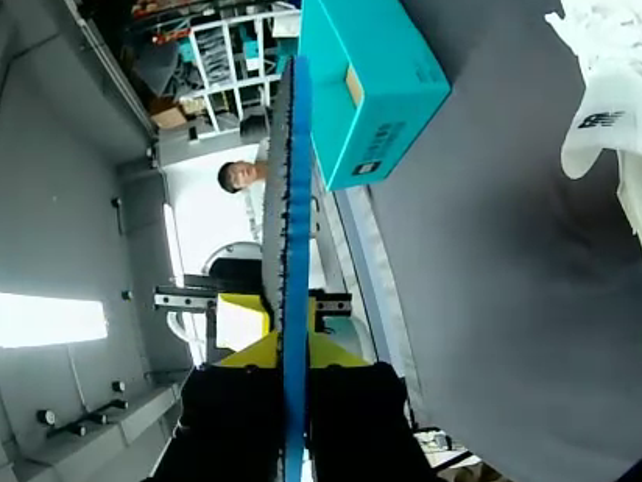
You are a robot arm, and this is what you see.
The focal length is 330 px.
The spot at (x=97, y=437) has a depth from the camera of 2023 mm.
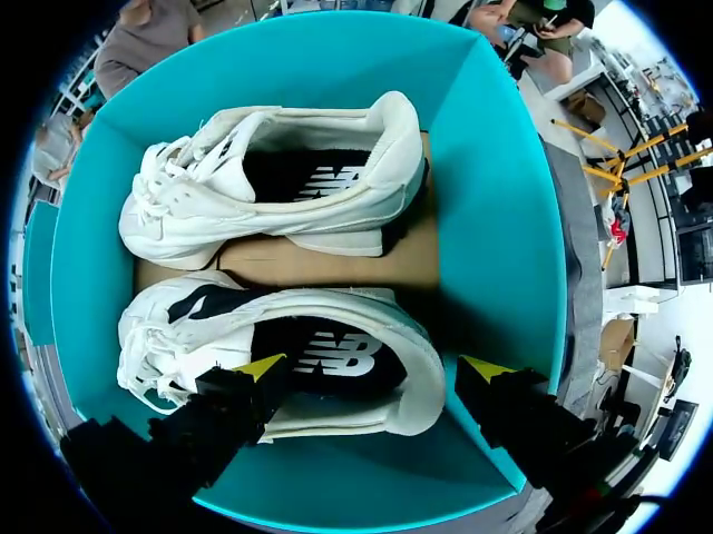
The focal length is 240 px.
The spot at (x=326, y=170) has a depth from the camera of 160 mm.
